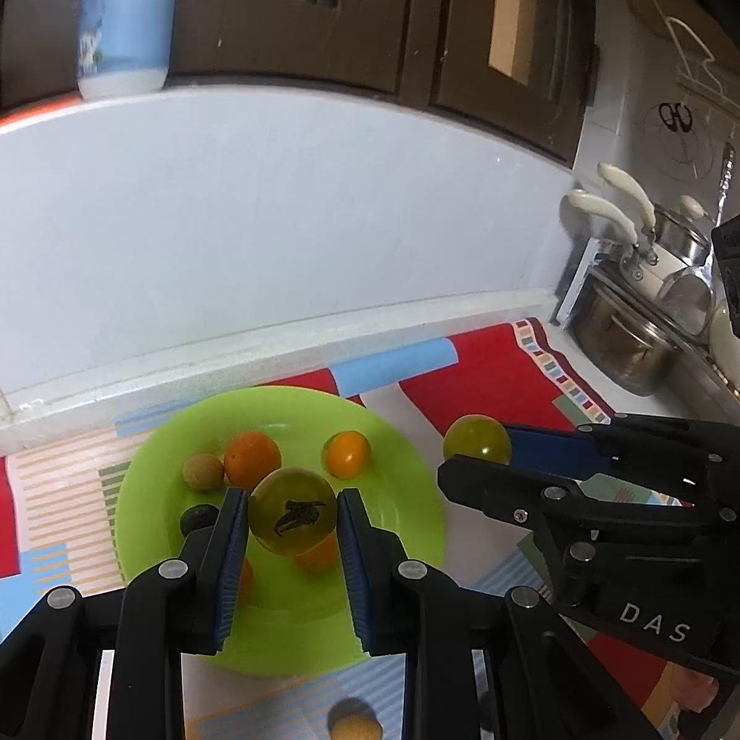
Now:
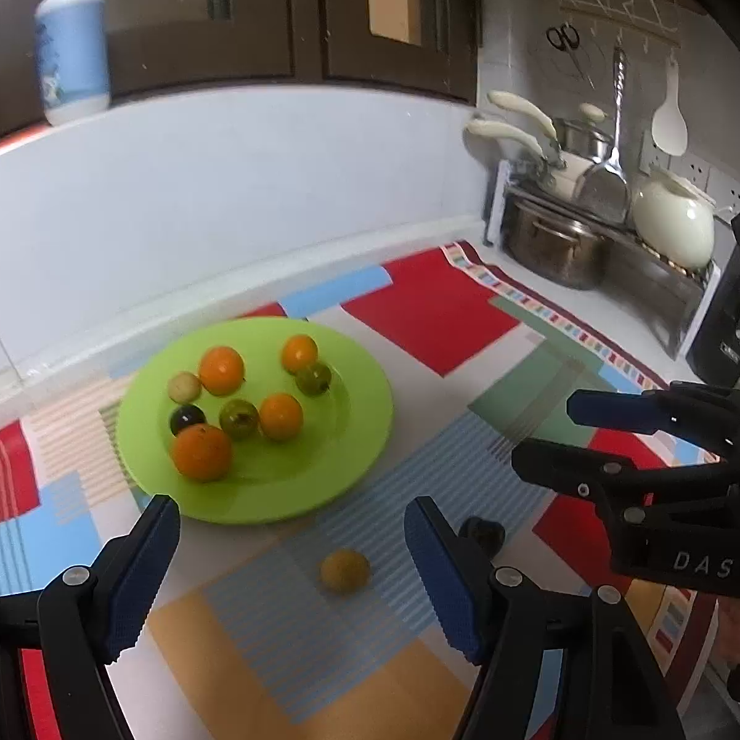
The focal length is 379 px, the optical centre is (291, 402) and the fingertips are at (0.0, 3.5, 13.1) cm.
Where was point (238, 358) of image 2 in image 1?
[274, 449]
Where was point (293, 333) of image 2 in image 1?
[344, 426]
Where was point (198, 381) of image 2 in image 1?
[221, 469]
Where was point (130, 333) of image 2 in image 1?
[148, 382]
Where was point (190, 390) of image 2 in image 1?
[210, 481]
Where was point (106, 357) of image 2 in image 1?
[115, 404]
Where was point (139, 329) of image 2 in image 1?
[160, 379]
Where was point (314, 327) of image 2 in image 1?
[368, 414]
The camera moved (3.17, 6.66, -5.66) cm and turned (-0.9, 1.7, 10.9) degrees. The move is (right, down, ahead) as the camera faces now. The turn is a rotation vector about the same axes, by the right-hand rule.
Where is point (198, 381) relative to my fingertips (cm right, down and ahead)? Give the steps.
Match in image 1: (221, 469)
Lens distortion: small
With the camera's turn undone = (221, 469) rotated by (0.9, -1.7, -10.9) degrees = (223, 476)
Shift in y = 476 - 381 = 95 px
Pixels from centre = 476 - 402 = 74 px
Depth = (focal length × move down - pixels from centre × move ahead) / shift = (379 × 6.66 - 74 × (-5.66)) / 95 = (2524.14 - (-418.84)) / 95 = 2942.98 / 95 = 31.0 cm
Right of the camera ≈ -7.8 cm
Down from the camera ≈ -1.8 cm
From the fingertips = (right, down, depth) - fingertips = (-7.8, -1.8, 31.0) - (0.0, 3.5, 13.1) = (-7.8, -5.3, 17.9) cm
Would closing now pinch that exact spot? no
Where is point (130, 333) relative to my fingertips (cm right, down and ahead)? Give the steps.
Match in image 1: (148, 382)
Lens distortion: too large to triangulate
Depth ≈ 32.8 cm
Right of the camera ≈ -15.1 cm
Down from the camera ≈ -6.6 cm
From the fingertips = (right, down, depth) - fingertips = (-15.1, -6.6, 32.8) - (0.0, 3.5, 13.1) = (-15.1, -10.1, 19.7) cm
Would closing now pinch that exact spot? no
